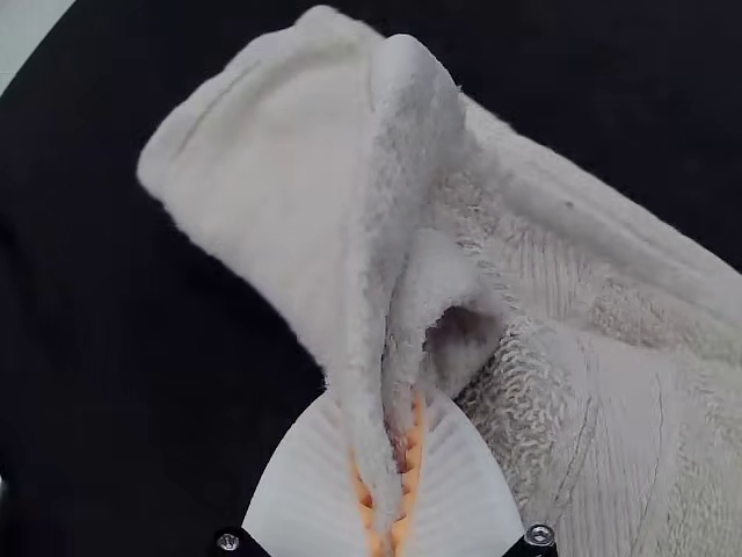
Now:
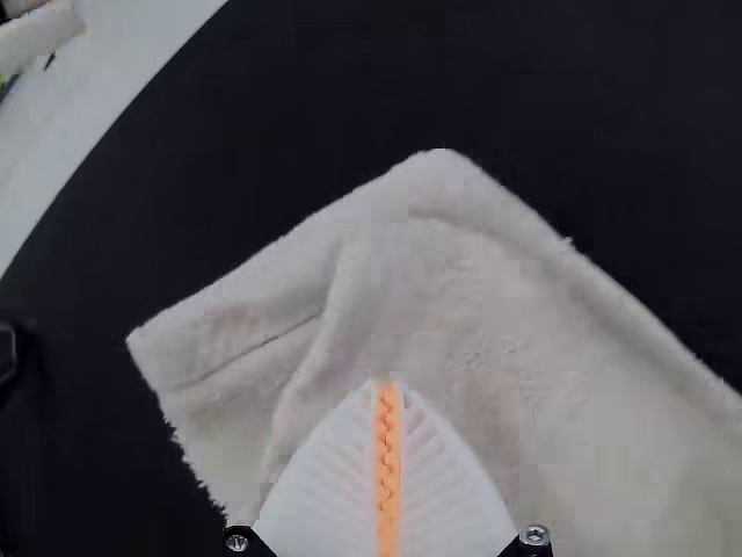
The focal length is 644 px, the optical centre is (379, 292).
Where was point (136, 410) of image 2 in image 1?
[102, 228]
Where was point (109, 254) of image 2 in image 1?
[65, 122]
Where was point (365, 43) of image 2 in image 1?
out of view
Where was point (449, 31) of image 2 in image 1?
out of view
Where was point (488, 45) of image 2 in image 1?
out of view
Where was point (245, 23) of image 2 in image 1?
out of view
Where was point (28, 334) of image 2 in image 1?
out of view
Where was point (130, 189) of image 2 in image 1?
[79, 71]
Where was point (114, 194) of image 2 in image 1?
[64, 78]
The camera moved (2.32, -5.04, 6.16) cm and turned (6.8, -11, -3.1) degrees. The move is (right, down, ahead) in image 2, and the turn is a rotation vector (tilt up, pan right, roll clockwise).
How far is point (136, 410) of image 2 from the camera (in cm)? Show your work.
Same point in image 1: (102, 228)
Lens distortion: too large to triangulate
Depth by eye ~ 24.2 cm
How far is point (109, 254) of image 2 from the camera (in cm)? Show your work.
Same point in image 1: (65, 122)
Lens distortion: too large to triangulate
Depth by eye ~ 30.9 cm
